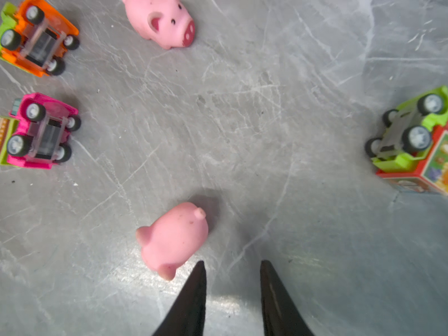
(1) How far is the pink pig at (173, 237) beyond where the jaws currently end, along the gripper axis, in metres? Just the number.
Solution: 0.018
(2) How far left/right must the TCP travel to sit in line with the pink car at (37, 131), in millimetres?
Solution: 127 left
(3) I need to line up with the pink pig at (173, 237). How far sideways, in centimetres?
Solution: 3.3 left
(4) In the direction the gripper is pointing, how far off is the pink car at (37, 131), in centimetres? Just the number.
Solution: 5.9
